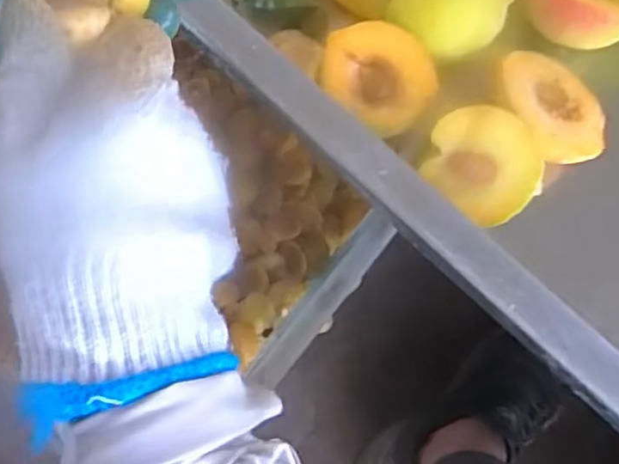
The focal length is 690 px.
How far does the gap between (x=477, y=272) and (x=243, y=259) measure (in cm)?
31.4

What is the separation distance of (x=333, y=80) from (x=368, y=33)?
0.03 metres

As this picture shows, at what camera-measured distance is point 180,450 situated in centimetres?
20.1

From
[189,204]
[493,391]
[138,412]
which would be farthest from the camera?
[493,391]

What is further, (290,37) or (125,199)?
(290,37)

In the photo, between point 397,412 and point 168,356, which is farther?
point 397,412

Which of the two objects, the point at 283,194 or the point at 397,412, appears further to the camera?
the point at 397,412

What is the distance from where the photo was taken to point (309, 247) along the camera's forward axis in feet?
2.00

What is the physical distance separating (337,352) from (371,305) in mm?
70

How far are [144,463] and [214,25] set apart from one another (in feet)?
0.69

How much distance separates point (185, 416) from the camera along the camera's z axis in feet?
0.67

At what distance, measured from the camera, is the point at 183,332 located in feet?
0.73

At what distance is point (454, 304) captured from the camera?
0.79m

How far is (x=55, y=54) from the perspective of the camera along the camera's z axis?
0.21m

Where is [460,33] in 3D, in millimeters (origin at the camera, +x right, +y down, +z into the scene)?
(76, -103, 358)

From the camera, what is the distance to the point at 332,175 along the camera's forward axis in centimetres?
64.5

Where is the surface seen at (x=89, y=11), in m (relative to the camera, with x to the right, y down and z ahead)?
(-0.075, -0.075, 0.222)

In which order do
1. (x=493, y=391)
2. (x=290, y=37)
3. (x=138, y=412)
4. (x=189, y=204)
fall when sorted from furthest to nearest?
(x=493, y=391)
(x=290, y=37)
(x=189, y=204)
(x=138, y=412)

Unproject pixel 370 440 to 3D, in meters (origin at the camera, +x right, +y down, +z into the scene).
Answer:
(0.057, 0.209, 0.727)

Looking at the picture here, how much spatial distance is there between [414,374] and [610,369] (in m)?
0.47

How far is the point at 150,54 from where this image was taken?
0.22 m

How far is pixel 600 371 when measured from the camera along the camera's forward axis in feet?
1.03

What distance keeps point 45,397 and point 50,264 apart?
39 millimetres
